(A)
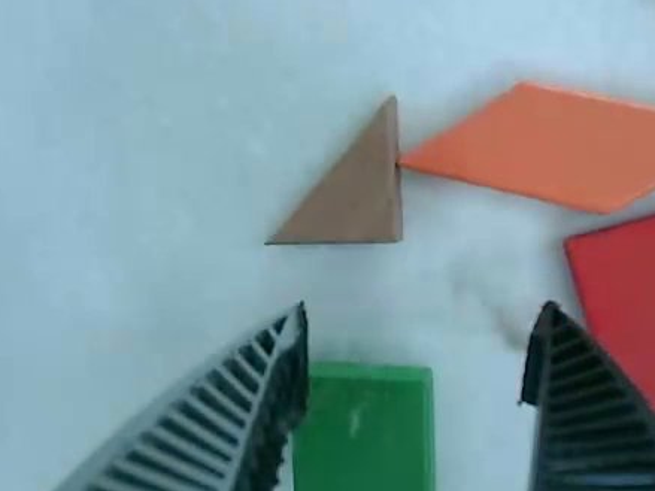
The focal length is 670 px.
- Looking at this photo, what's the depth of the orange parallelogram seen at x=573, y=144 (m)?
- ~0.147 m
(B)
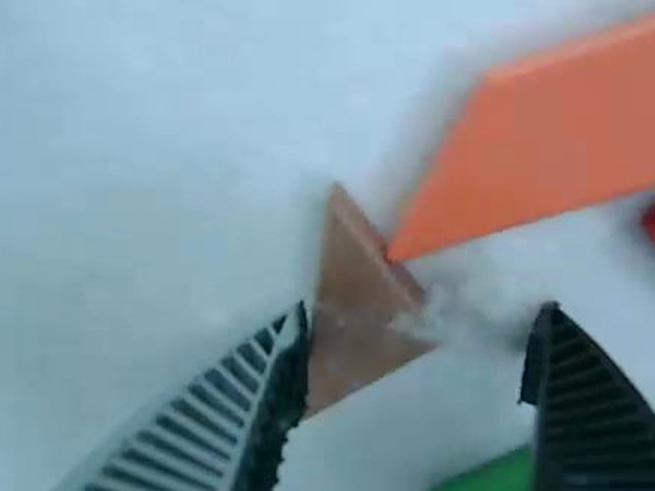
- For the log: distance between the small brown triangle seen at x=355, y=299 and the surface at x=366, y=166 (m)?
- ~0.025 m
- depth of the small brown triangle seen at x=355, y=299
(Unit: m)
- ~0.127 m
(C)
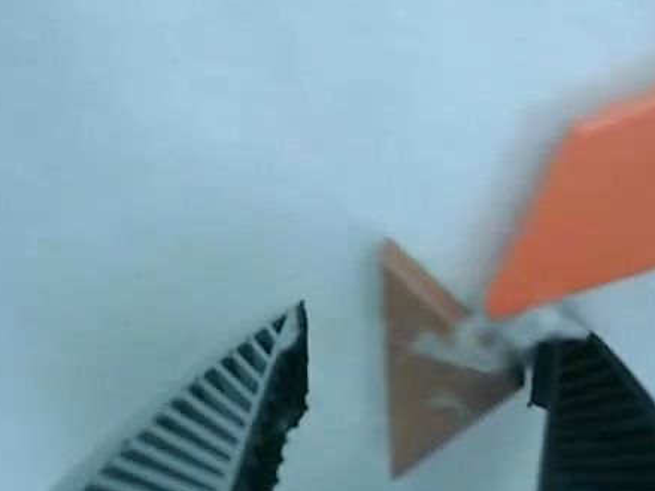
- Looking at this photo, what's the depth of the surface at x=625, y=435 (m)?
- ~0.094 m
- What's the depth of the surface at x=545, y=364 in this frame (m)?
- ~0.111 m
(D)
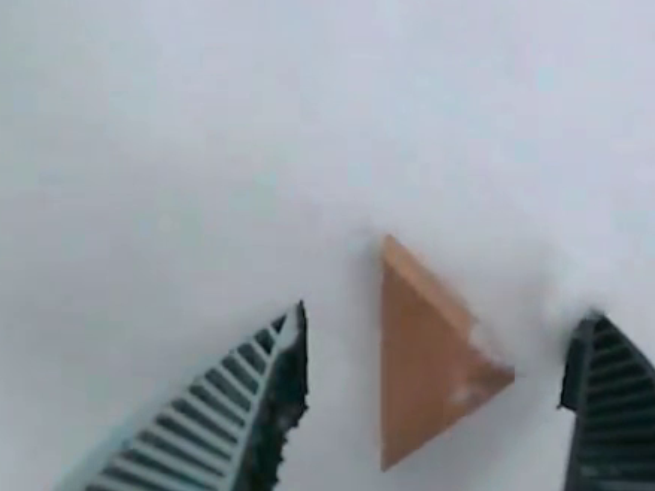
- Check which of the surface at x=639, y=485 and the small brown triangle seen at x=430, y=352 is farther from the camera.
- the small brown triangle seen at x=430, y=352
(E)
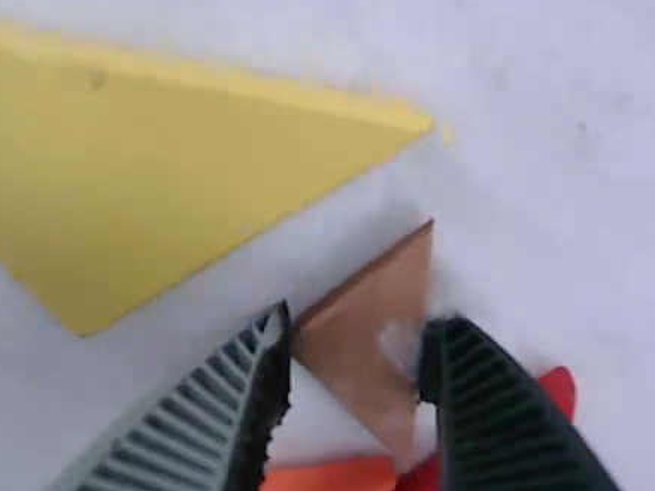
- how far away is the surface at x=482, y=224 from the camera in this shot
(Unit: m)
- ~0.113 m
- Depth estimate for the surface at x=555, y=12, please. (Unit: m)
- ~0.096 m
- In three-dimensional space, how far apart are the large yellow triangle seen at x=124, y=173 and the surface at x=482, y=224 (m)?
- ~0.058 m
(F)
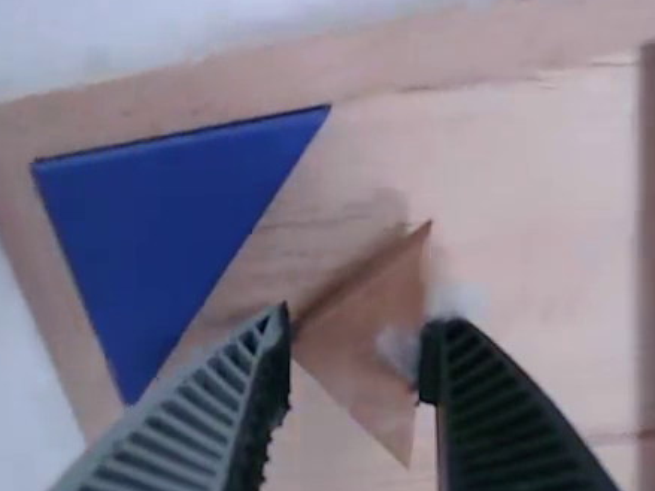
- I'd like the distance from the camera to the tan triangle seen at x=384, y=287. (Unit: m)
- ~0.118 m
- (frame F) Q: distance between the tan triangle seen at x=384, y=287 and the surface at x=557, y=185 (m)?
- ~0.035 m
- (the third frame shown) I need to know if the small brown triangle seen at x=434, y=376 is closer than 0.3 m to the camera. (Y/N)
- Y
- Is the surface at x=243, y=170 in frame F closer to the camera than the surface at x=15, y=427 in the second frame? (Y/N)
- Y
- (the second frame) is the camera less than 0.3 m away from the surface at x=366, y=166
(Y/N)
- Y
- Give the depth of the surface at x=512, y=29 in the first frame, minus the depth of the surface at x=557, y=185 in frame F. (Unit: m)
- 0.037 m
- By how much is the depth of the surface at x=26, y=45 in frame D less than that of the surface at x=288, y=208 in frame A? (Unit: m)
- 0.048 m
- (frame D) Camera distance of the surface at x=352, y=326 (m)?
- ~0.133 m
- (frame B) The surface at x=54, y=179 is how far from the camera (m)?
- ~0.134 m
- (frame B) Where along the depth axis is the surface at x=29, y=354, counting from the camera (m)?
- ~0.153 m
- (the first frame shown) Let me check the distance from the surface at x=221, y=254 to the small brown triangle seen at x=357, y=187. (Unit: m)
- ~0.043 m
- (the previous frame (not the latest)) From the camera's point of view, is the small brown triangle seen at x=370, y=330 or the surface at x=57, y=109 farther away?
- the small brown triangle seen at x=370, y=330
